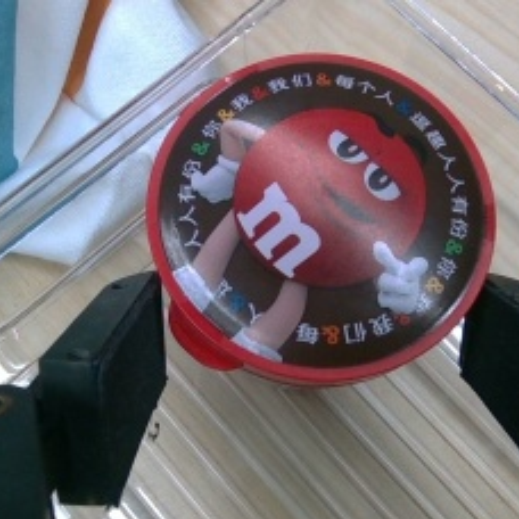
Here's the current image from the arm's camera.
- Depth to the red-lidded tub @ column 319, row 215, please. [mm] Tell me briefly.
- Looks like 71 mm.
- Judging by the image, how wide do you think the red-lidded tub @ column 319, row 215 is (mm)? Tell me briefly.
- Approximately 51 mm.
